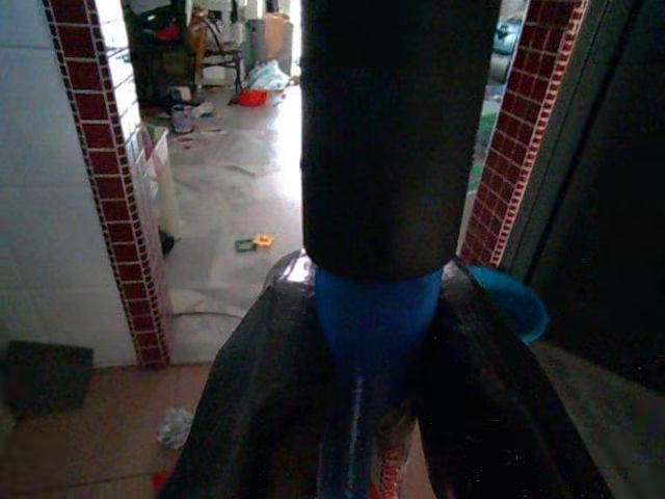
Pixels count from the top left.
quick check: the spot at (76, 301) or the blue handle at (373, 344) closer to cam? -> The blue handle at (373, 344) sits closer.
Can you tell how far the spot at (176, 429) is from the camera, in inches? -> It's roughly 35.5 inches from the lens.
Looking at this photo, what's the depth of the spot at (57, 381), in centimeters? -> Close to 95.6 centimeters.
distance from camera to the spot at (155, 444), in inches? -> Around 35.1 inches.
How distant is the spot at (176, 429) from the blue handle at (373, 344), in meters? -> Straight line: 0.981 meters.
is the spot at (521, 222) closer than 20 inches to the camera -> No.
